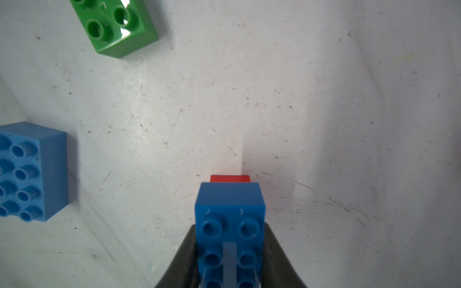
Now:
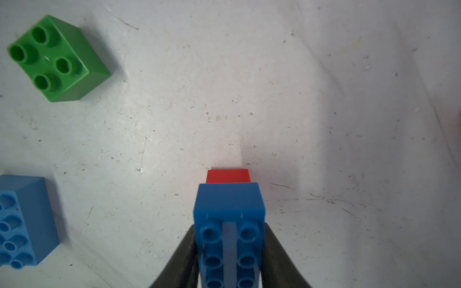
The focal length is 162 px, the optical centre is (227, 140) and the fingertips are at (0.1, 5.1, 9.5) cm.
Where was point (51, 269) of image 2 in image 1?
[54, 229]
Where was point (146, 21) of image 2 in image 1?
out of view
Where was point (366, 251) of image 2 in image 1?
[369, 264]
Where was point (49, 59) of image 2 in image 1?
[106, 6]
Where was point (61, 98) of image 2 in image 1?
[106, 51]
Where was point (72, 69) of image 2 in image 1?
[130, 21]
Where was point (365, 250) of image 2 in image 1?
[368, 263]
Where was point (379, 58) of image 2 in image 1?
[427, 76]
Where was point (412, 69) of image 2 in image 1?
[456, 93]
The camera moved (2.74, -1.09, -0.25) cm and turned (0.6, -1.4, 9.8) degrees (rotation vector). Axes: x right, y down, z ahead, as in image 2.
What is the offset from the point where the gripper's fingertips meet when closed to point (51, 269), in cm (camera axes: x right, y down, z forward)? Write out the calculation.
In image 1: (54, 229)
Lens distortion: small
Corrected for the turn = (54, 229) rotated by (-0.6, 1.4, -9.8) degrees = (78, 256)
Disparity in x = 78 - 51 = 27 px
Pixels from centre = 78 - 227 = -149 px
Depth = (focal length × move right - pixels from centre × move ahead) / disparity = (162 × 2.74 - (-149) × (-0.25)) / 27 = (443.88 - 37.25) / 27 = 406.63 / 27 = 15.1 cm
Right of the camera ≈ -16.5 cm
Down from the camera ≈ 11.2 cm
Offset = (right, down, depth) - fingertips = (-16.5, 11.2, 15.1) - (0.1, 5.1, 9.5) = (-16.6, 6.1, 5.6) cm
If I closed now, would that point be between the fingertips? no
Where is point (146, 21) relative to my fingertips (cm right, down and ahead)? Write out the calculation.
In image 1: out of view, so can't triangulate
Depth by eye ≈ 10.4 cm
Right of the camera ≈ -5.3 cm
Down from the camera ≈ -7.1 cm
Offset = (right, down, depth) - fingertips = (-5.3, -7.1, 10.4) - (0.1, 5.1, 9.5) = (-5.4, -12.2, 0.9) cm
If I closed now, would that point be between the fingertips? no
